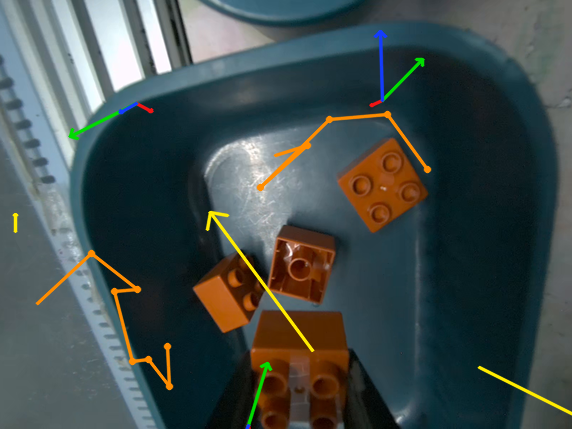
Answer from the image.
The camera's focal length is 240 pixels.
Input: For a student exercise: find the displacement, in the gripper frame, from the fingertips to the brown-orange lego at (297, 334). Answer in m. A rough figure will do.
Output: 0.00m right, 0.02m up, 0.00m back
